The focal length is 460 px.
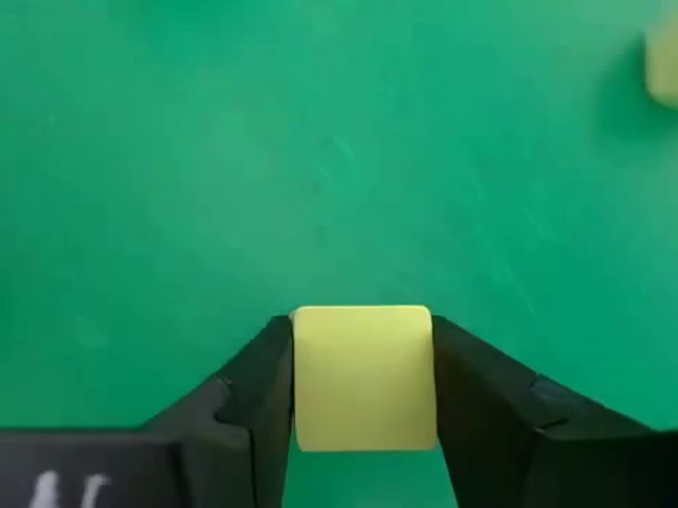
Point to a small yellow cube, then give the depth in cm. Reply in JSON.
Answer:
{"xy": [363, 374], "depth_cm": 9.4}

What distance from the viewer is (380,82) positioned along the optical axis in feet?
0.61

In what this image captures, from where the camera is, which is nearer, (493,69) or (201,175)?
(201,175)

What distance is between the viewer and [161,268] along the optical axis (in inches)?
6.08

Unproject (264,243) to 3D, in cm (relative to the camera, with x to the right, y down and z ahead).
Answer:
(-2.7, -0.4, 16.1)

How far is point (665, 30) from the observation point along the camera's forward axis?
19.2cm

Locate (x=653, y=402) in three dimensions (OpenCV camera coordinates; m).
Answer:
(0.106, 0.050, 0.159)

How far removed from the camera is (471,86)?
18.9 centimetres

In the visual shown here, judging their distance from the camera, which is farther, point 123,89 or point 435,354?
point 123,89

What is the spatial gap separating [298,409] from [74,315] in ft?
0.32

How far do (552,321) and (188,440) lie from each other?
15.3 cm

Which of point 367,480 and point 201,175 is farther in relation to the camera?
point 201,175

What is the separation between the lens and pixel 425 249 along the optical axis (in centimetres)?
16.6

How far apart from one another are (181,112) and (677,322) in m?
0.20

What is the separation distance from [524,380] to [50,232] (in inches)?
6.16

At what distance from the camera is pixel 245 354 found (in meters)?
0.08

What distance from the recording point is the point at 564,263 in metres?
0.17

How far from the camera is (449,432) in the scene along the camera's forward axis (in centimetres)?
8.6
